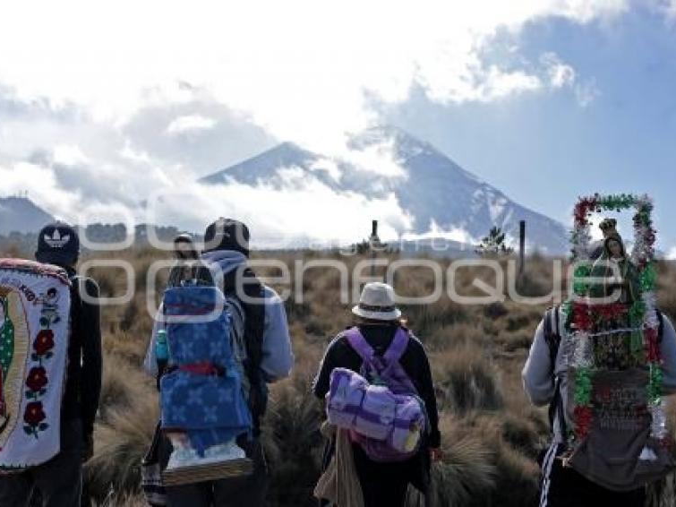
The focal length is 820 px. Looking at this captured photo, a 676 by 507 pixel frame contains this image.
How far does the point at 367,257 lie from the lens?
69.2 feet

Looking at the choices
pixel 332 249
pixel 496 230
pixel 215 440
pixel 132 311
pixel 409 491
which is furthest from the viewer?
pixel 496 230

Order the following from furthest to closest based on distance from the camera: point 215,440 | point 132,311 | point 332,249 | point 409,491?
point 332,249
point 132,311
point 409,491
point 215,440

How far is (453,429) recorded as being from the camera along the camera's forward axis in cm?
842

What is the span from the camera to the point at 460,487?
7.82m

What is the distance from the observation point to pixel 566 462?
428 centimetres

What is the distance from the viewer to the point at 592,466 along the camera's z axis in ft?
13.8

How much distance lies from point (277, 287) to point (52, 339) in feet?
37.5

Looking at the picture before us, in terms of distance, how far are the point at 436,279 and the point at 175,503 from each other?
13.7 m

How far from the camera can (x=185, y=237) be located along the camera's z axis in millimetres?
4485

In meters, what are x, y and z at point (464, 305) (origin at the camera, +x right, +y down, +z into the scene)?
(2.34, 0.96, 15.21)

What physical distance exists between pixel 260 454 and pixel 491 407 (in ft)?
19.3

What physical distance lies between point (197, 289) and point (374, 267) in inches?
587

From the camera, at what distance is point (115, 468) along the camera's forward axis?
24.9 ft

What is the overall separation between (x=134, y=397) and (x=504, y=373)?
17.7 feet

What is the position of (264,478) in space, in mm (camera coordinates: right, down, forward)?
(-401, 1230, 4462)

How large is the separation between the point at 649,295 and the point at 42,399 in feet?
11.1

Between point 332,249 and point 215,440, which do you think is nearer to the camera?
point 215,440

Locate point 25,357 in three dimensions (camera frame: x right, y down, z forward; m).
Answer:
(-1.70, 0.57, 4.45)

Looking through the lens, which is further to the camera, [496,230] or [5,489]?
[496,230]

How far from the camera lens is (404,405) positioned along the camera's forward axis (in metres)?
4.82

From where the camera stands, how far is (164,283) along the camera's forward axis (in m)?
15.4
